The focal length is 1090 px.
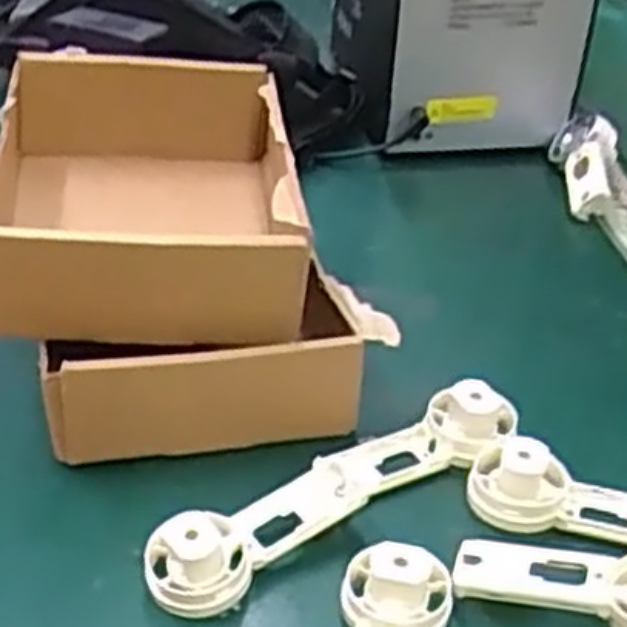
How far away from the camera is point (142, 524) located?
42.8cm

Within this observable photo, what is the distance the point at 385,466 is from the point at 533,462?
6.4 cm

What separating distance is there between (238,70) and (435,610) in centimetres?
29.5

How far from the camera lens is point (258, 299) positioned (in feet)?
1.469

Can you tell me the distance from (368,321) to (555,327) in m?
0.145

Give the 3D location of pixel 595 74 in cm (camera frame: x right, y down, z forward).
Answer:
(26.8, -22.7, 109.0)

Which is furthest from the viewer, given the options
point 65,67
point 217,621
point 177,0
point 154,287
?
point 177,0

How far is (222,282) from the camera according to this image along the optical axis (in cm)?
44.1

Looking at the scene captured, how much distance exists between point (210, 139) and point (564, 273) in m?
0.210

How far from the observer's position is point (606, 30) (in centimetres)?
111.6

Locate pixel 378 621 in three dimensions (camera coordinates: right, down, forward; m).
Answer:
(0.023, 0.110, 0.387)

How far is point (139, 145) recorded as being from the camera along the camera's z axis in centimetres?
58.2

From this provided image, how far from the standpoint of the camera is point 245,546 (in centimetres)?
41.4

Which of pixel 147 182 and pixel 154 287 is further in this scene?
pixel 147 182

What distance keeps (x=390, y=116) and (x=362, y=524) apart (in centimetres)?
34.8

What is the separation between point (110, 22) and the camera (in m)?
0.718

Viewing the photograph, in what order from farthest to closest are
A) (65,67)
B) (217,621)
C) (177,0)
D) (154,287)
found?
1. (177,0)
2. (65,67)
3. (154,287)
4. (217,621)

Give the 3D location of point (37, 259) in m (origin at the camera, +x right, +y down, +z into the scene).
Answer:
(-0.108, -0.021, 0.424)

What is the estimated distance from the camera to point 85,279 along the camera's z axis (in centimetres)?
43.2

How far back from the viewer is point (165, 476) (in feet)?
1.491

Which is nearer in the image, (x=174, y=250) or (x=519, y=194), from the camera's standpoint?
(x=174, y=250)

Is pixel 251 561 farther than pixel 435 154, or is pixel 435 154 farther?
pixel 435 154

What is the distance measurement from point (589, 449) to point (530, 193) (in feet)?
0.813
